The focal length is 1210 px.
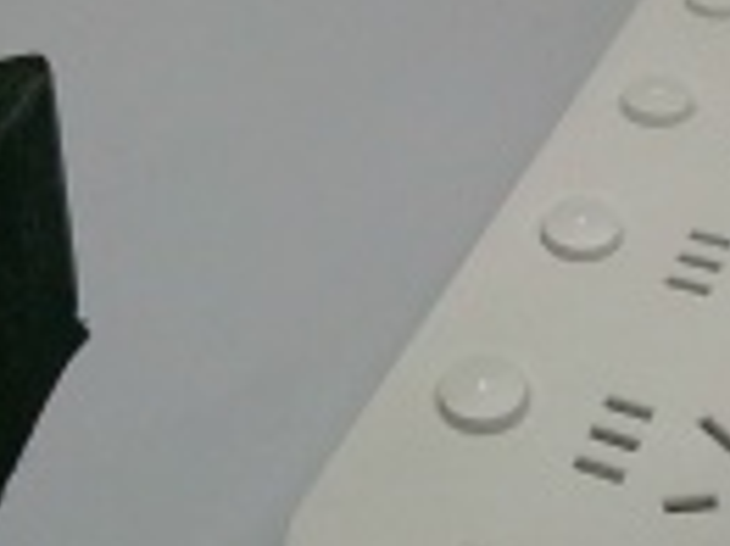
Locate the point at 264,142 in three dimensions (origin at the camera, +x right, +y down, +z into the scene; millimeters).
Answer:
(-25, -33, 306)

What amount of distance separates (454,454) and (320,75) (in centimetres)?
15.6

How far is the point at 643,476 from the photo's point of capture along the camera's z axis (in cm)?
18.5

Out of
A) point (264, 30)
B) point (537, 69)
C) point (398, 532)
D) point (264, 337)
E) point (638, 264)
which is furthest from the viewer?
point (264, 30)

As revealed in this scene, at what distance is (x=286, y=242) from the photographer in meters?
0.276

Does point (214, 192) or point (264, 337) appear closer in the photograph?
point (264, 337)

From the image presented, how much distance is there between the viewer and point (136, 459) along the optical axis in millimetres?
237

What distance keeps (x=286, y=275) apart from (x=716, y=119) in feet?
0.320

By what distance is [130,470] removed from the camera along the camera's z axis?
235 mm

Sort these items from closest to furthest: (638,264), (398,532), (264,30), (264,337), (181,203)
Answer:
(398,532), (638,264), (264,337), (181,203), (264,30)

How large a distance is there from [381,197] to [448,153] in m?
0.021

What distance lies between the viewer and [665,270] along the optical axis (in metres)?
0.214

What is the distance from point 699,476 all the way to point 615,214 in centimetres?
6.0

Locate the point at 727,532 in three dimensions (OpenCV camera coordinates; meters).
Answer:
(0.053, 0.037, 0.175)

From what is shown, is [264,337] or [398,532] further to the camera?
[264,337]

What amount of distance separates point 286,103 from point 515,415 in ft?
0.480

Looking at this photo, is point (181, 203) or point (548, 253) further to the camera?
point (181, 203)

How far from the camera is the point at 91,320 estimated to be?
267mm

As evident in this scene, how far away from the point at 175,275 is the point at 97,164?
2.03 inches

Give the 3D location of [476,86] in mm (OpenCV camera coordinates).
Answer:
(29, -49, 311)

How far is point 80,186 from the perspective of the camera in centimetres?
30.3

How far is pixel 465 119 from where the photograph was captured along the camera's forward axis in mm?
301

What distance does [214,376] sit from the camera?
0.249m
